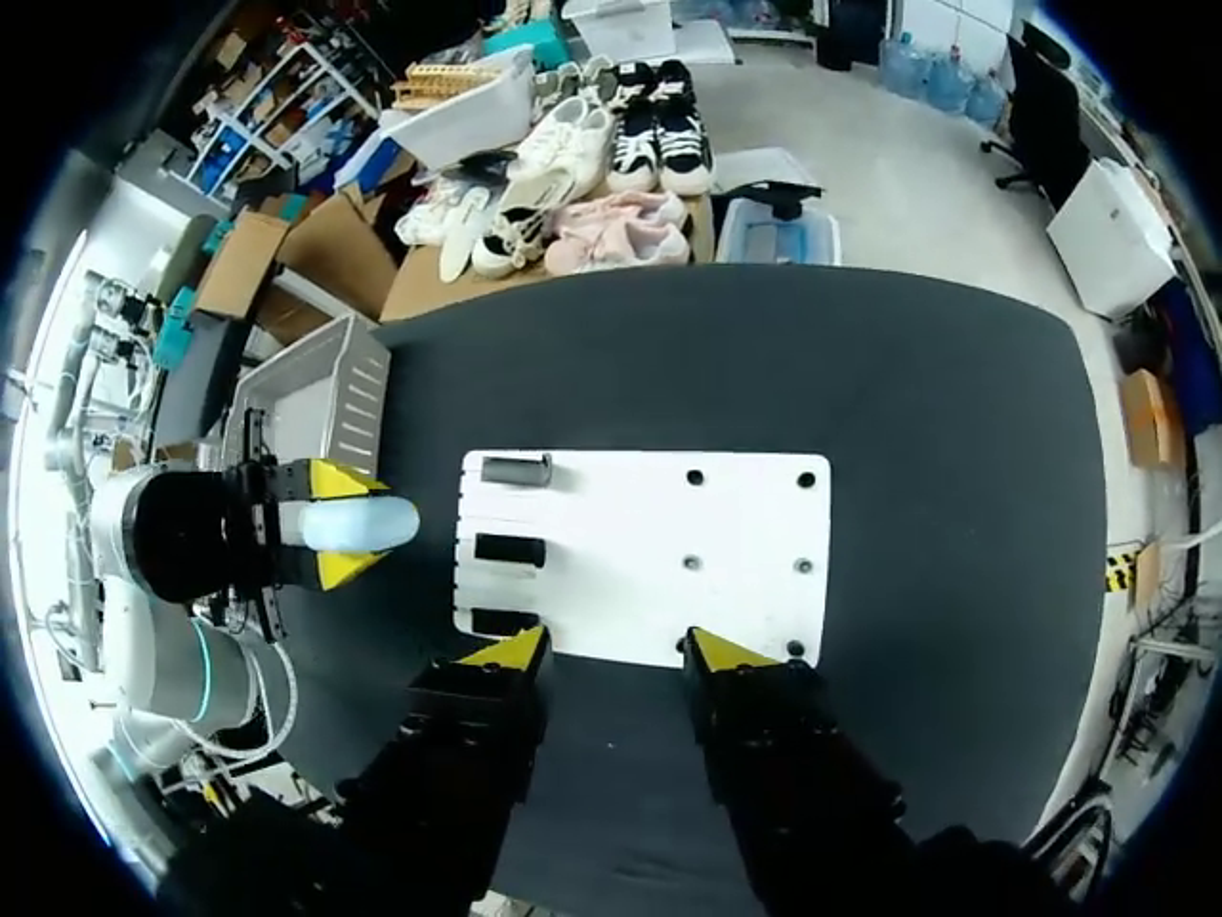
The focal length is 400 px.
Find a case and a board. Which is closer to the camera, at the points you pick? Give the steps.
Case: pixel (359, 526), depth ≈ 14.1 cm
Board: pixel (648, 553), depth ≈ 28.8 cm
Compare the depths: 14.1 < 28.8
Answer: case
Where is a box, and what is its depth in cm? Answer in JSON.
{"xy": [316, 390], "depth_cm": 43.9}
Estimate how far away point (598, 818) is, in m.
0.271
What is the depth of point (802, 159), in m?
1.108
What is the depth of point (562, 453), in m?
0.318
